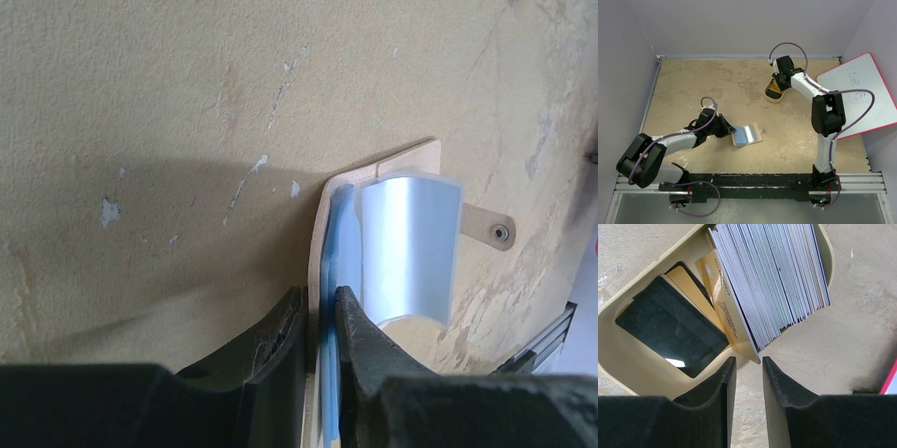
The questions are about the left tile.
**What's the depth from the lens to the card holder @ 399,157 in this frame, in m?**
Close to 0.205 m.

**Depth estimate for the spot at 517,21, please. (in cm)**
About 24.7 cm from the camera.

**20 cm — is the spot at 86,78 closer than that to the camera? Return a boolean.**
true

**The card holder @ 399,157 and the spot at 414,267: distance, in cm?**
I'd say 5.9 cm.

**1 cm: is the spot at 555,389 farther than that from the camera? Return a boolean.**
true

